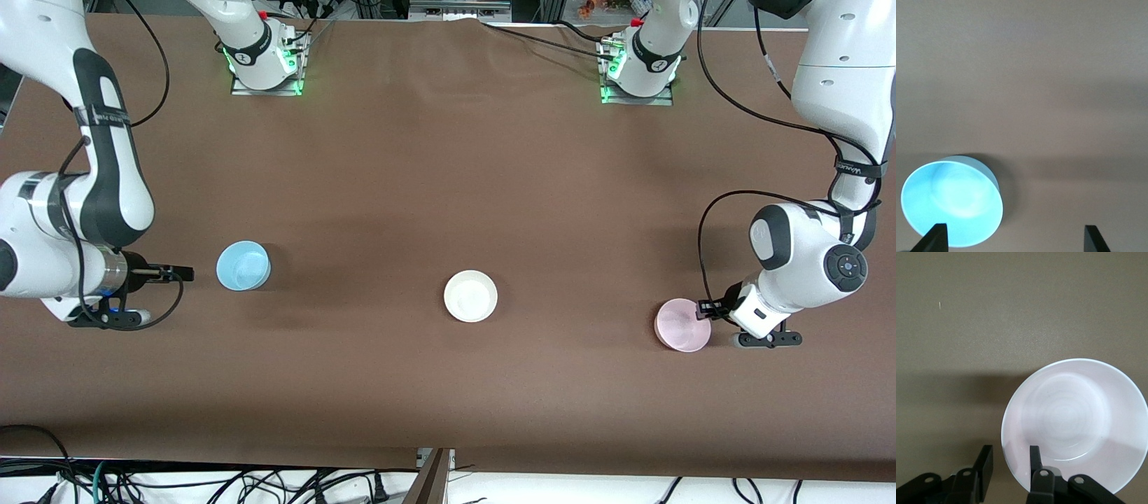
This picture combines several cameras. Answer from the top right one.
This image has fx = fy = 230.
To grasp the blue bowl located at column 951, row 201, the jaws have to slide left.
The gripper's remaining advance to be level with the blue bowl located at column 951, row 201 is 6.1 in.
